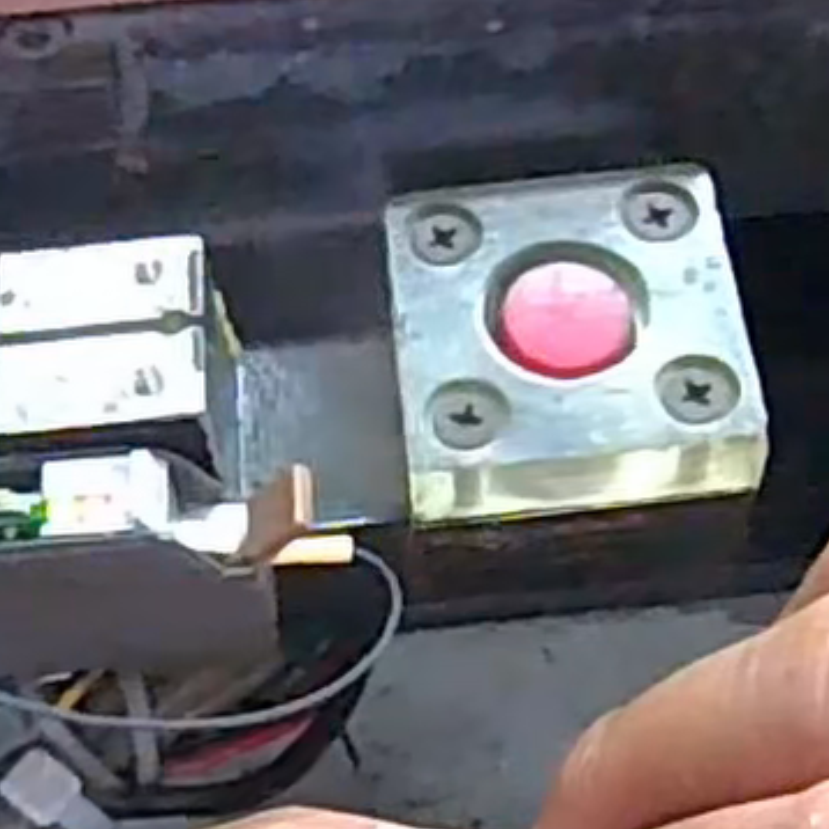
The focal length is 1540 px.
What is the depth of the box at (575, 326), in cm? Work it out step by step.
Opposite edges: (394, 364), (747, 325)
Physical span ~ 4.2 cm
Span in the image = sqrt((747 - 394)**2 + (364 - 325)**2) = 355 px
Distance = focal length * physical span / span in the image = 1540 * 4.2 / 355 = 18.2 cm
